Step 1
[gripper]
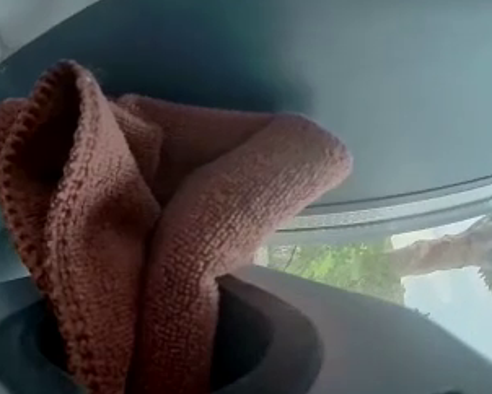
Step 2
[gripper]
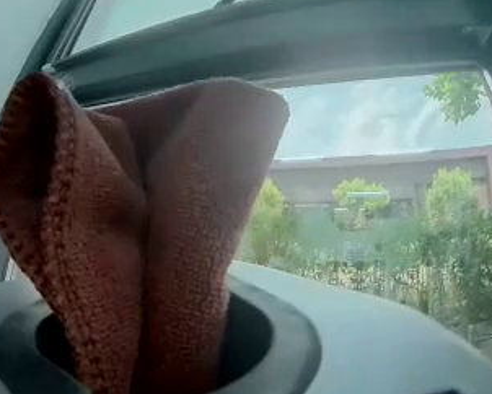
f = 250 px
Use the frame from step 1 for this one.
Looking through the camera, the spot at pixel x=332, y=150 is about 97 mm away.
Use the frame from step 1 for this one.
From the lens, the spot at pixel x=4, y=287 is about 56 mm away.
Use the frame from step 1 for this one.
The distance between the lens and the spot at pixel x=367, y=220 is 134 mm.
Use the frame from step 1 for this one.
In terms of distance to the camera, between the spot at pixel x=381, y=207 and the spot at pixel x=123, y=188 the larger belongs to the spot at pixel x=381, y=207.
